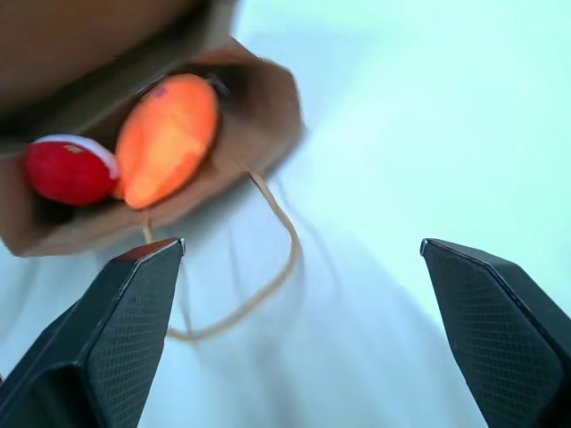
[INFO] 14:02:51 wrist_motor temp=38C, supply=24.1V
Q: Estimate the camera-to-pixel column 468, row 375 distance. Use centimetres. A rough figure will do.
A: 8
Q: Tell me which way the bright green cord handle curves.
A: The cord handle is tan rather than bright green, and it hangs in a loop toward the bottom of the photo.
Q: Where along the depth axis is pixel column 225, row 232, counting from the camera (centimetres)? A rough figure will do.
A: 22
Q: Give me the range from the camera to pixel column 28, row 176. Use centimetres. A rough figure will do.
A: 22
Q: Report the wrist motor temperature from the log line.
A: 38 °C
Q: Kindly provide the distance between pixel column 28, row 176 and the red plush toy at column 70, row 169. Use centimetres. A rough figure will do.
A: 3
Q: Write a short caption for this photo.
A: An orange item and a red item sit inside an open brown bag on a white surface.
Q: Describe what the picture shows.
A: Between two dark gripper fingers, a brown bag with a cord handle lies open on a pale surface, holding a rounded orange object and a red one with a white band.
